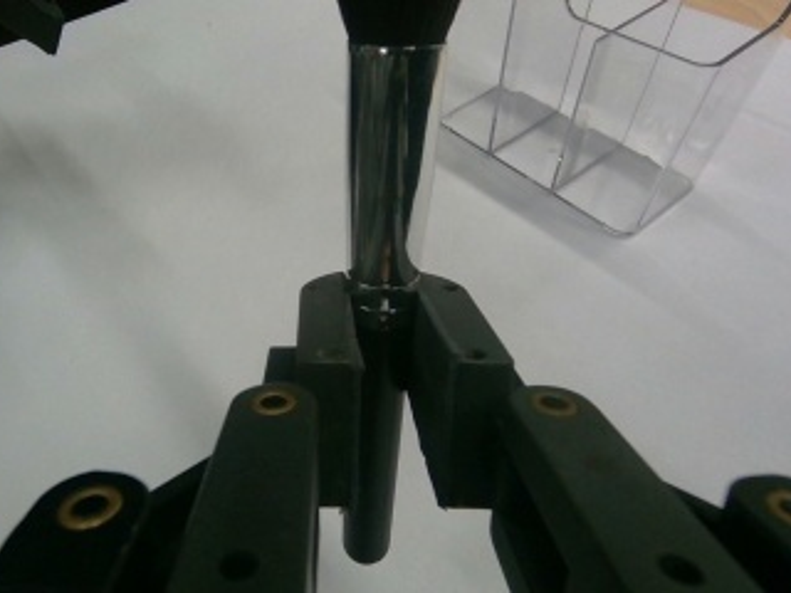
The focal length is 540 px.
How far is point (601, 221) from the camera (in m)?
0.252
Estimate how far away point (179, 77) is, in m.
0.372
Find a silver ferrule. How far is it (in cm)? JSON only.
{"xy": [396, 72], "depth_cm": 7.5}
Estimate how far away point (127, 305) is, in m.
0.255
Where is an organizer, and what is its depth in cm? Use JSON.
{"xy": [604, 117], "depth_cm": 22.0}
